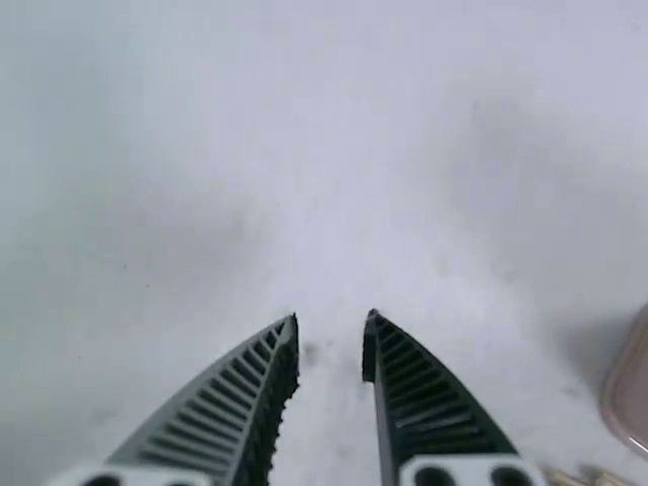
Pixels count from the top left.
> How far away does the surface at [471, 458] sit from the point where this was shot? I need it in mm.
It's about 78 mm away.
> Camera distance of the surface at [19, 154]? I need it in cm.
21.8 cm or so.
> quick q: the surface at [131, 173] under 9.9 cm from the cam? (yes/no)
No.
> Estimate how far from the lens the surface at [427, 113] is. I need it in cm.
23.4 cm, roughly.
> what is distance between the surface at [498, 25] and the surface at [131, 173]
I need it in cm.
It comes to 20.7 cm.
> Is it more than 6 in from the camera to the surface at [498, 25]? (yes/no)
Yes.
